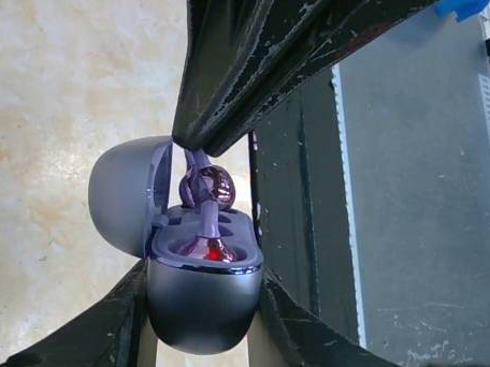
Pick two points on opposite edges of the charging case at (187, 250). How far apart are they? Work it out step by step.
Physical size ~ 5.4 cm
Edges: (126, 142), (239, 340)
Size in pixels = sqrt((239 - 126)**2 + (340 - 142)**2) = 228 px
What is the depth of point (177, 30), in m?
0.394
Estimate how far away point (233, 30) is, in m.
0.112
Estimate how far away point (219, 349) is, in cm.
11.0
